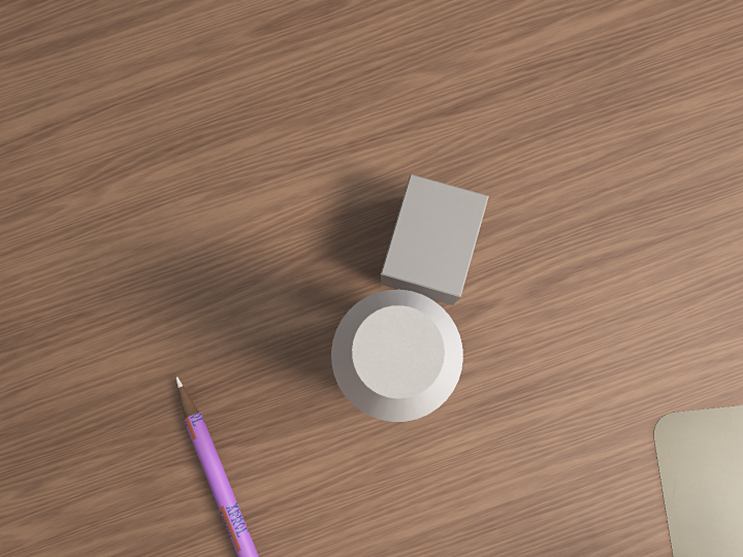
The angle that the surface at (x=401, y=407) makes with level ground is 66°.
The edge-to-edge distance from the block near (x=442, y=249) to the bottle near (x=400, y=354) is 0.01 metres.
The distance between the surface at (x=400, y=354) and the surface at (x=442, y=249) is 0.11 metres.
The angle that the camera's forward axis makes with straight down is 8°.
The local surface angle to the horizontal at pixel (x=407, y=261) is 0°.
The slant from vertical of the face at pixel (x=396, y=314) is 90°.
